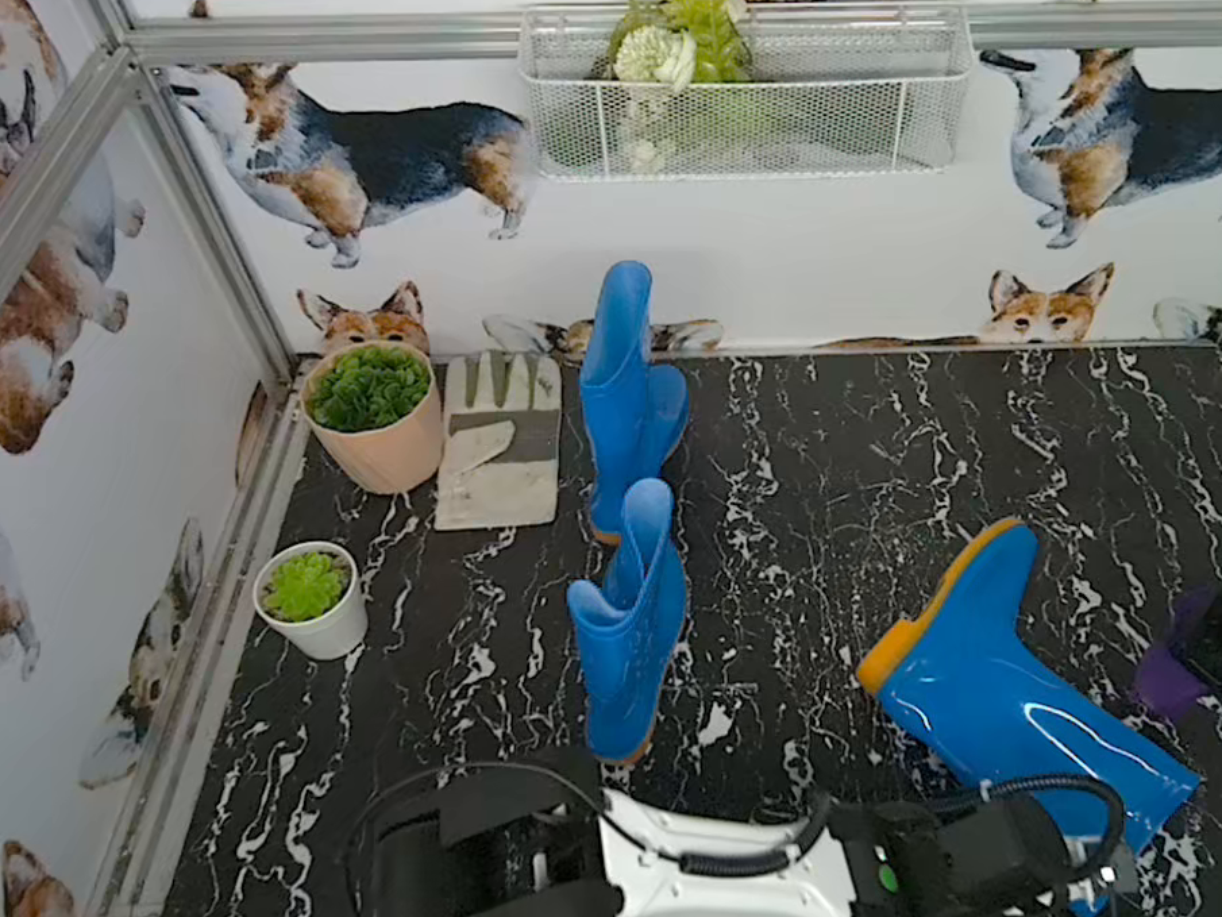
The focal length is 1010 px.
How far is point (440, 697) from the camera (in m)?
0.96
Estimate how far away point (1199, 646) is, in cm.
75.5
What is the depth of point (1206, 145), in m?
1.07
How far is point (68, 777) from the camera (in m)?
0.87
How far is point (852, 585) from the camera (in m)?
1.03
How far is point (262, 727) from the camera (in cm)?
93.7
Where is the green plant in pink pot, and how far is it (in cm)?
(354, 390), 104.0 cm
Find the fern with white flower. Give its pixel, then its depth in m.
(690, 31), 0.836 m
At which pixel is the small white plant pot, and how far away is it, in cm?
(309, 590), 91.3 cm
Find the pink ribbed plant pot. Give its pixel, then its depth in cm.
(374, 409), 104.3 cm
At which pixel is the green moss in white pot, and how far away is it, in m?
(307, 585), 0.910 m
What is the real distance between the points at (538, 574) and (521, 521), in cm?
6.9
